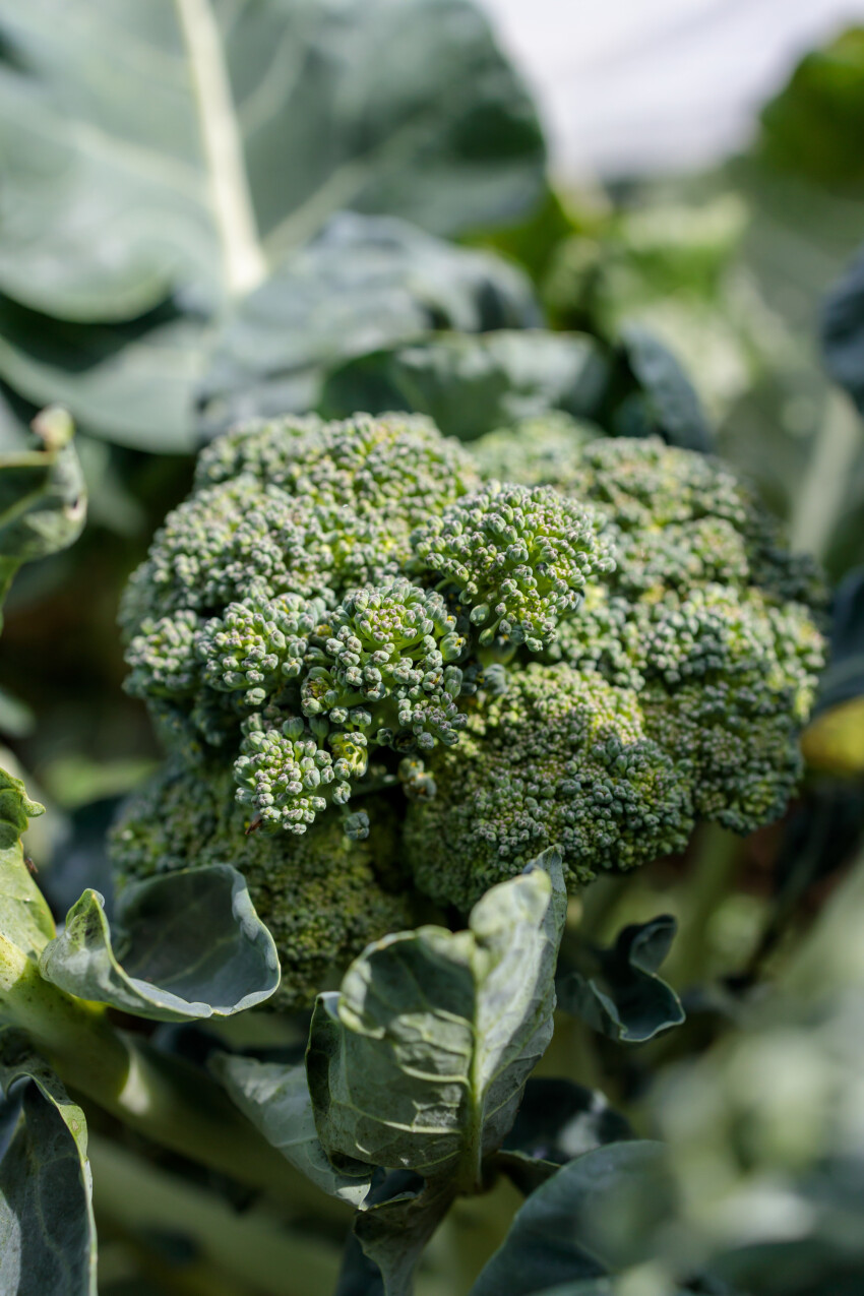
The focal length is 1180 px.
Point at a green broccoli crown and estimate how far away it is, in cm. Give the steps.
Location: (471, 649)
Endpoints: (123, 622), (817, 664)
Apparent size = √((817 - 123)² + (664 - 622)²) = 695 px
Real size ≈ 13.8 cm
Distance = focal length · real size / apparent size = 1180 · 13.8 / 695 = 23.4 cm
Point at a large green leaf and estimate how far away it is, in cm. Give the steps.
Location: (353, 311)
Endpoints: (210, 366), (495, 257)
Apparent size = √((495 - 210)² + (366 - 257)²) = 305 px
Real size ≈ 8.5 cm
Distance = focal length · real size / apparent size = 1180 · 8.5 / 305 = 32.9 cm
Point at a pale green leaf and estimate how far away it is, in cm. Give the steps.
Location: (439, 1033)
Endpoints: (335, 1163), (558, 857)
Apparent size = √((558 - 335)² + (1163 - 857)²) = 379 px
Real size ≈ 6.5 cm
Distance = focal length · real size / apparent size = 1180 · 6.5 / 379 = 20.2 cm
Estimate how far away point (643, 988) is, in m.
0.24
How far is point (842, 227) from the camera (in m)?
0.46
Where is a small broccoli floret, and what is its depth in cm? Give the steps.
Location: (276, 871)
Endpoints: (128, 804), (403, 928)
Apparent size = √((403 - 128)² + (928 - 804)²) = 302 px
Real size ≈ 6.1 cm
Distance = focal length · real size / apparent size = 1180 · 6.1 / 302 = 23.8 cm
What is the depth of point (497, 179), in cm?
39.1
